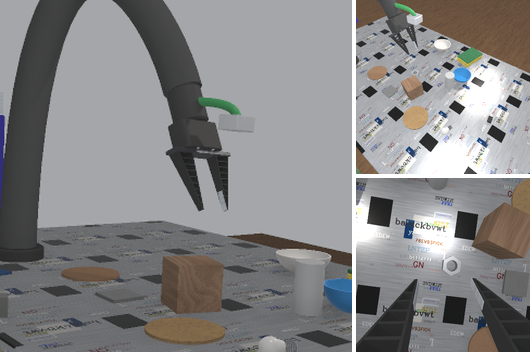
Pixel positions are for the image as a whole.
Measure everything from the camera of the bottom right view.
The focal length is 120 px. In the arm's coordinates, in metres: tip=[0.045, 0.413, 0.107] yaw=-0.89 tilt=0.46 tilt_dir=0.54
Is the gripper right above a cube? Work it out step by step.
Cube: pixel (506, 233)
Spot straight below the gripper: (435, 272)
Gap right in the image ~ 0.101 m
Gap up in the image ~ 0.062 m
Image right, in the arm's axes = (cos(yaw), sin(yaw)) = (cos(-0.89), sin(-0.89)) = (0.629, -0.777)
Image up, in the arm's axes = (-sin(yaw), cos(yaw)) = (0.777, 0.629)
Move = gap right * image right + gap up * image up = 0.101 * (0.629, -0.777) + 0.062 * (0.777, 0.629) = (0.112, -0.039) m
Target = tip + move = (0.045, 0.413) + (0.112, -0.039) = (0.157, 0.374) m
Distance to move = sqrt(0.112**2 + (-0.039)**2) = 0.119 m
Lined up (within 0.02 m)? 0.119 >= 0.02, so no
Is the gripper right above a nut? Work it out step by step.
Nut: pixel (456, 267)
Spot straight below the gripper: (435, 272)
Gap right in the image ~ 0.038 m
Gap up in the image ~ 0.010 m
Image right, in the arm's axes = (cos(yaw), sin(yaw)) = (cos(-0.89), sin(-0.89)) = (0.629, -0.777)
Image up, in the arm's axes = (-sin(yaw), cos(yaw)) = (0.777, 0.629)
Move = gap right * image right + gap up * image up = 0.038 * (0.629, -0.777) + 0.010 * (0.777, 0.629) = (0.032, -0.023) m
Target = tip + move = (0.045, 0.413) + (0.032, -0.023) = (0.077, 0.390) m
Distance to move = sqrt(0.032**2 + (-0.023)**2) = 0.039 m
Lined up (within 0.02 m)? 0.039 >= 0.02, so no
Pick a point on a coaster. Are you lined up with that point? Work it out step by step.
Coaster: pixel (482, 341)
Spot straight below the gripper: (435, 272)
Gap right in the image ~ 0.090 m
Gap up in the image ~ -0.137 m
Image right, in the arm's axes = (cos(yaw), sin(yaw)) = (cos(-0.89), sin(-0.89)) = (0.629, -0.777)
Image up, in the arm's axes = (-sin(yaw), cos(yaw)) = (0.777, 0.629)
Move = gap right * image right + gap up * image up = 0.090 * (0.629, -0.777) + (-0.137) * (0.777, 0.629) = (-0.050, -0.156) m
Target = tip + move = (0.045, 0.413) + (-0.050, -0.156) = (-0.005, 0.257) m
Distance to move = sqrt((-0.050)**2 + (-0.156)**2) = 0.164 m
Lined up (within 0.02 m)? 0.164 >= 0.02, so no
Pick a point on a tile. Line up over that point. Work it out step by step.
Tile: pixel (515, 283)
Spot straight below the gripper: (435, 272)
Gap right in the image ~ 0.158 m
Gap up in the image ~ -0.024 m
Image right, in the arm's axes = (cos(yaw), sin(yaw)) = (cos(-0.89), sin(-0.89)) = (0.629, -0.777)
Image up, in the arm's axes = (-sin(yaw), cos(yaw)) = (0.777, 0.629)
Move = gap right * image right + gap up * image up = 0.158 * (0.629, -0.777) + (-0.024) * (0.777, 0.629) = (0.081, -0.138) m
Target = tip + move = (0.045, 0.413) + (0.081, -0.138) = (0.126, 0.275) m
Distance to move = sqrt(0.081**2 + (-0.138)**2) = 0.160 m
Lined up before the move (within 0.02 m)? 0.160 >= 0.02, so no
